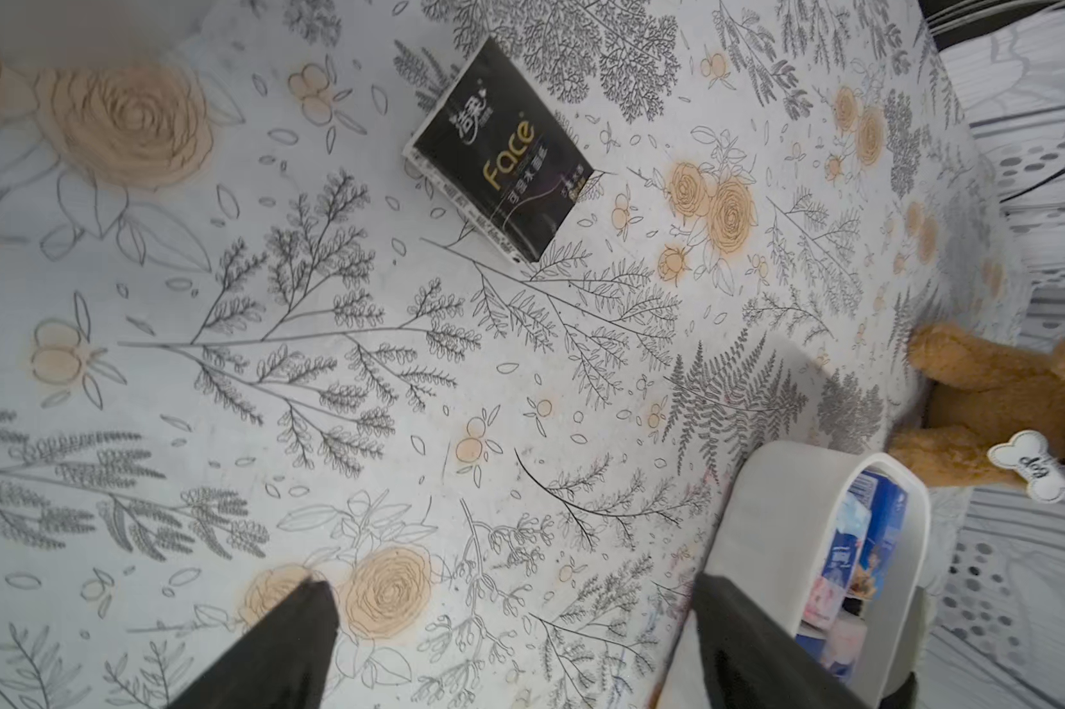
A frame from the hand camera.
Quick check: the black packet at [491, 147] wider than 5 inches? No
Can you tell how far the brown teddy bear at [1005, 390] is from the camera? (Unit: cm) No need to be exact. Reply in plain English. Measured from the camera, the brown teddy bear at [1005, 390] is 37 centimetres away.
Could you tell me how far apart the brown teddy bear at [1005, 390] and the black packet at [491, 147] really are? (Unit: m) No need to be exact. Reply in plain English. The distance from the brown teddy bear at [1005, 390] to the black packet at [491, 147] is 0.50 metres.
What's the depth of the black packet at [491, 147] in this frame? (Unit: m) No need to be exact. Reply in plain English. In camera coordinates, the black packet at [491, 147] has a depth of 0.16 metres.
